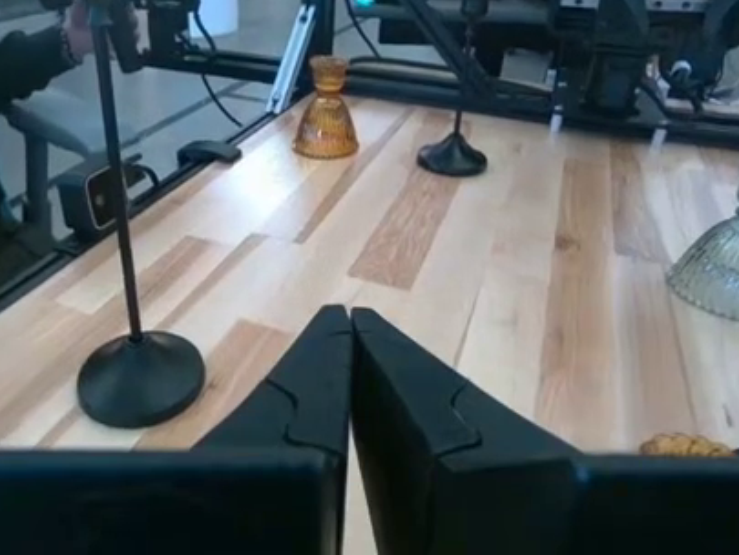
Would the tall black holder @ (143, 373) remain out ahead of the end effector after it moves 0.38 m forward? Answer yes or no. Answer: no
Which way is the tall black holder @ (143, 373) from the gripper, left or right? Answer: left
